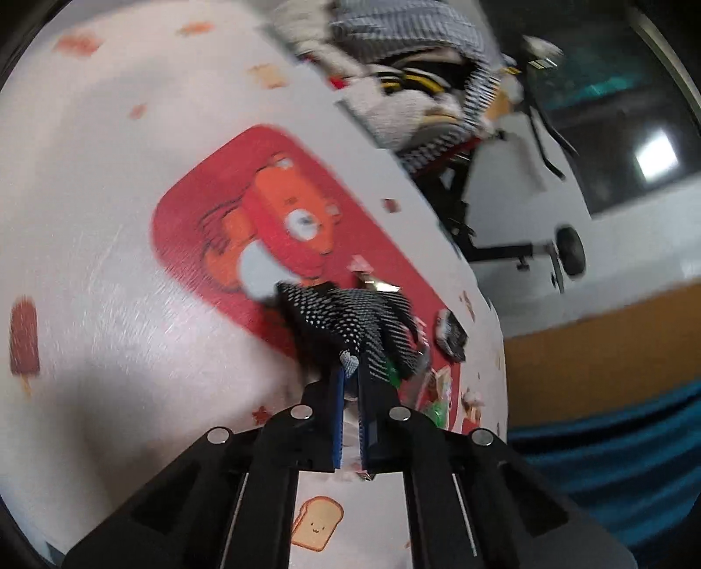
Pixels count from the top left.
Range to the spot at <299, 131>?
The camera is 23.6 cm from the spot at <299, 131>.
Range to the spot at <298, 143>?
The camera is 23.0 cm from the spot at <298, 143>.
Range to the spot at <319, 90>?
The camera is 29.3 cm from the spot at <319, 90>.
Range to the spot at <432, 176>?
The camera is 98.5 cm from the spot at <432, 176>.
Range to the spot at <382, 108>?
The camera is 45.2 cm from the spot at <382, 108>.
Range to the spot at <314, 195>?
The camera is 22.8 cm from the spot at <314, 195>.
